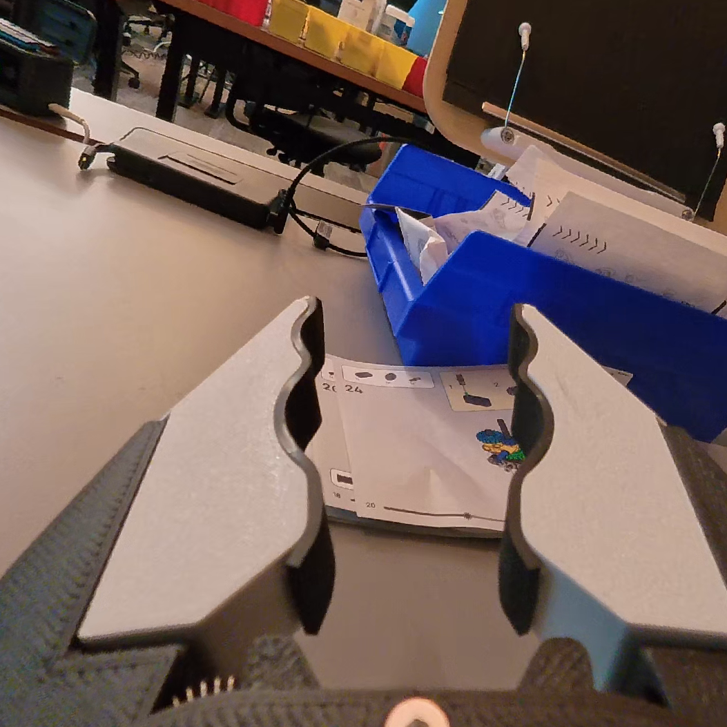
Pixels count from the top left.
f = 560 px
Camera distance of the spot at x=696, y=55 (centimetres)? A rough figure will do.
48
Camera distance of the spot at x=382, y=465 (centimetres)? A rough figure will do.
25
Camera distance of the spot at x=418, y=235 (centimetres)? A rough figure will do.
35
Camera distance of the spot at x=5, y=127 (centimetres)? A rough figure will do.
46
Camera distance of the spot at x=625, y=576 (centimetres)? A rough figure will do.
7
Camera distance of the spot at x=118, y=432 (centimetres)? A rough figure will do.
23
